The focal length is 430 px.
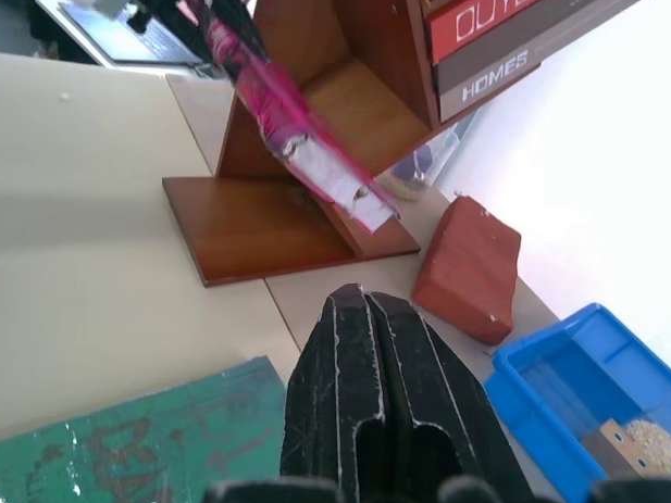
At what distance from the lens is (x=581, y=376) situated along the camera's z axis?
534 millimetres

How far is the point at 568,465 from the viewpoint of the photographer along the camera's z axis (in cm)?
38.2

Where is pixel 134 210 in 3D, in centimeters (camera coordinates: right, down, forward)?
(-21.7, -4.5, 46.2)

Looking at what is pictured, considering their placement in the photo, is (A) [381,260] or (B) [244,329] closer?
(B) [244,329]

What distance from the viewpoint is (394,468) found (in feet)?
0.199

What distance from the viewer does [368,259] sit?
0.539 meters

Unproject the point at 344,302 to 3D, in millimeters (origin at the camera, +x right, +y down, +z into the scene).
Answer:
(2, 10, 81)

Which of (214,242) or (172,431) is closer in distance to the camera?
(172,431)

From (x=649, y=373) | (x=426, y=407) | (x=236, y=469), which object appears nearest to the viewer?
(x=426, y=407)

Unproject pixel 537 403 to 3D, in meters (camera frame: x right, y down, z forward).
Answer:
(0.185, 0.139, 0.393)

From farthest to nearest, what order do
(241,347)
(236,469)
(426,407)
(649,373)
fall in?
(649,373), (241,347), (236,469), (426,407)

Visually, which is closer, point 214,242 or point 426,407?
point 426,407

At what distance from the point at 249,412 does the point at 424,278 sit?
267 millimetres

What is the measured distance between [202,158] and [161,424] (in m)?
0.376

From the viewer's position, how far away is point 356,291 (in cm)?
8.7

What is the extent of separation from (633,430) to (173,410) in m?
0.452

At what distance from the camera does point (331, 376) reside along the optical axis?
0.064 meters

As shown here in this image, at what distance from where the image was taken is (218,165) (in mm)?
516

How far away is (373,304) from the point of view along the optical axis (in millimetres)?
82

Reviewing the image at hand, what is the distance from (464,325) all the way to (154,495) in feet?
1.205

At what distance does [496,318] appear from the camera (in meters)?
0.495

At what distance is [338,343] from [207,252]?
1.299 feet

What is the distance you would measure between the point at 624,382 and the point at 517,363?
15.7 centimetres
